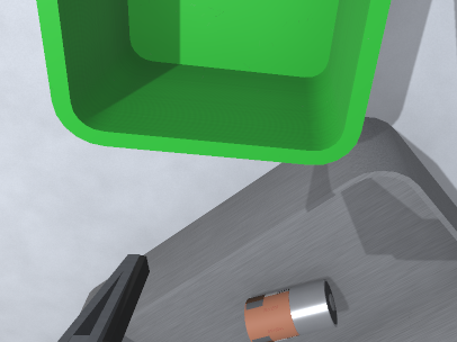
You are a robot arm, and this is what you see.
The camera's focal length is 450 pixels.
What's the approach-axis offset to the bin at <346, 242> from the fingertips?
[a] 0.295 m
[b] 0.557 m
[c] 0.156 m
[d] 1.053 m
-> c
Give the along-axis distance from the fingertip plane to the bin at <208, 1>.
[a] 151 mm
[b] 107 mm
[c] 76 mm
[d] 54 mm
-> a
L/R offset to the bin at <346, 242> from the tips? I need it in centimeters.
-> Right: 2.0 cm
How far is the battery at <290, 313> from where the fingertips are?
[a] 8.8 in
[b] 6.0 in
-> a
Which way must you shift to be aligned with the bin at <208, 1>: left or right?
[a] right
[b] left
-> b
